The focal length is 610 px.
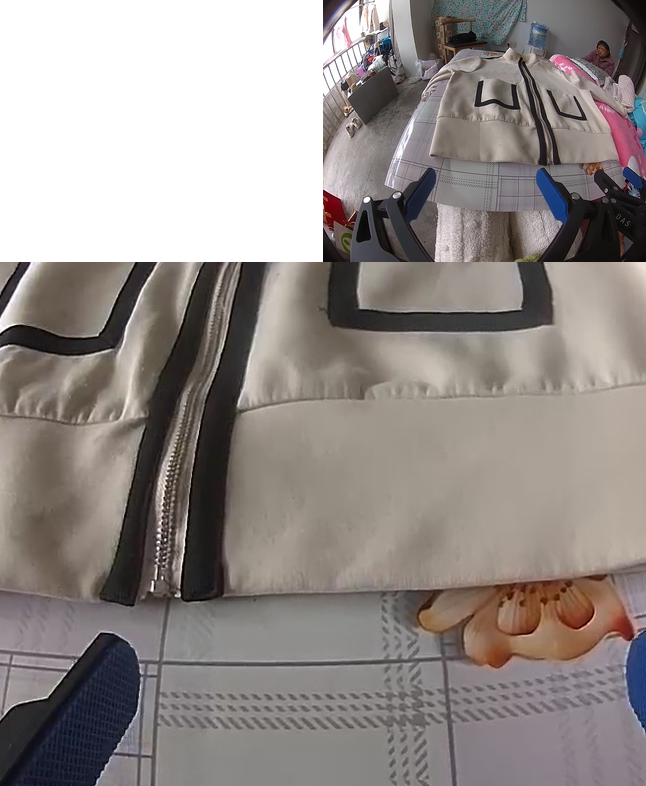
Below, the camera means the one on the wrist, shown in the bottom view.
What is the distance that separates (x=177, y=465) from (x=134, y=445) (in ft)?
0.091

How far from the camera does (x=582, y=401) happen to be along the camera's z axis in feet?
0.769

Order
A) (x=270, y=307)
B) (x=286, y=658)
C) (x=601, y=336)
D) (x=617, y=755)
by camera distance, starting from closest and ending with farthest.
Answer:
1. (x=617, y=755)
2. (x=286, y=658)
3. (x=601, y=336)
4. (x=270, y=307)

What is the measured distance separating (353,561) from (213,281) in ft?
0.651

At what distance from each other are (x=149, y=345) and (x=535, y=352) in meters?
0.191

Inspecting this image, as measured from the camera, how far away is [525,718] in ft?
0.606

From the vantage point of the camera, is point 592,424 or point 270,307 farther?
point 270,307

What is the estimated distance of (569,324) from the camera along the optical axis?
0.875 ft

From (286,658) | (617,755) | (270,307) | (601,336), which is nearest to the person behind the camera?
(617,755)

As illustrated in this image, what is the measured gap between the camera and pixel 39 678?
0.686 ft

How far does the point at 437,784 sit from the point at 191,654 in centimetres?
9.6

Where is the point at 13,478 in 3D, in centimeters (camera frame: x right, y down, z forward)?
(-13.7, -1.7, 24.2)

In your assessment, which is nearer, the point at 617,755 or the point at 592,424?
the point at 617,755

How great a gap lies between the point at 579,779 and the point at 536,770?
0.57 inches

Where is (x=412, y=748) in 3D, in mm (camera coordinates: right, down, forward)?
(27, 73, 186)

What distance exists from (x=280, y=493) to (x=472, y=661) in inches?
3.75

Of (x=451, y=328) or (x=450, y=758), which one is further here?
(x=451, y=328)

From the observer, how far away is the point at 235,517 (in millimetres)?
229

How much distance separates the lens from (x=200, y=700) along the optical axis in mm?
202

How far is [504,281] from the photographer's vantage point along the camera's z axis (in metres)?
0.299

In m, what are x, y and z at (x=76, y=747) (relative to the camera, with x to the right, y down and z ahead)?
(-0.041, 0.037, 0.090)

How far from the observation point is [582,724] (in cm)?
17.9

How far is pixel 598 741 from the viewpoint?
0.175 meters
